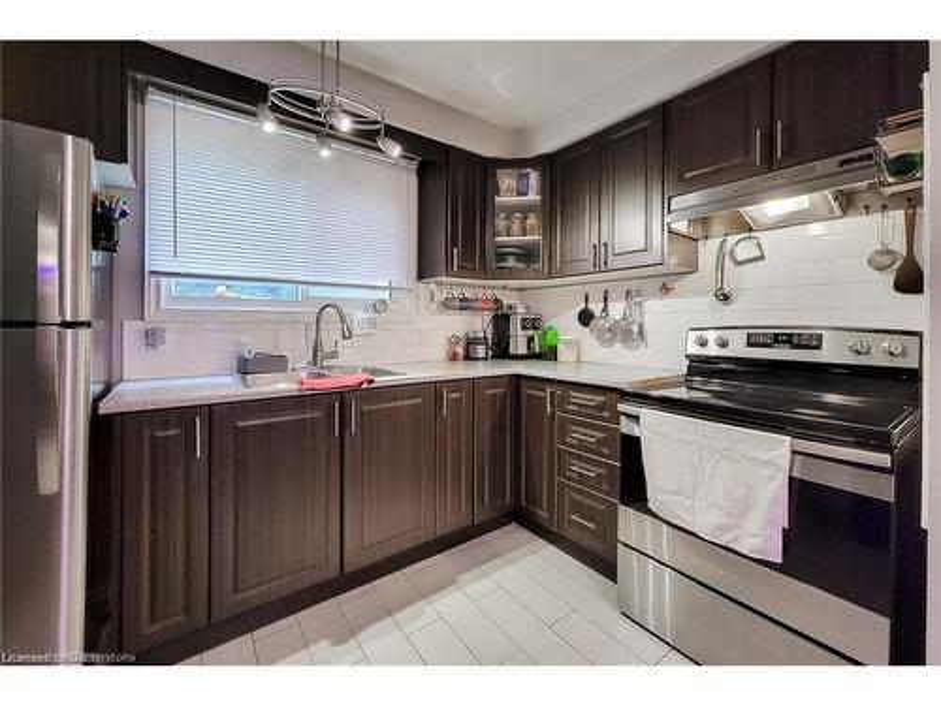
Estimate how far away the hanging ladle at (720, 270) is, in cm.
193.9
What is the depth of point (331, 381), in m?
1.63
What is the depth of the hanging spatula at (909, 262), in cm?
141.6
